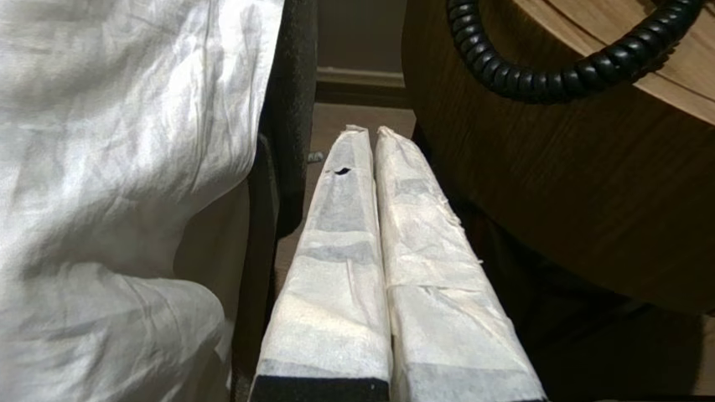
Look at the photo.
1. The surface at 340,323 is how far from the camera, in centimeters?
About 8.3 cm.
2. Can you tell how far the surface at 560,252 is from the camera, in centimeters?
About 36.3 cm.
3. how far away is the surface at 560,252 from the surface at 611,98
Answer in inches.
About 5.5 in.
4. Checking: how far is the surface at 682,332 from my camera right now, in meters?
About 0.811 m.
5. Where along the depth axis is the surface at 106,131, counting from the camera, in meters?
About 0.202 m.
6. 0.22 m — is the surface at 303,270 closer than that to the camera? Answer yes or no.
Yes.
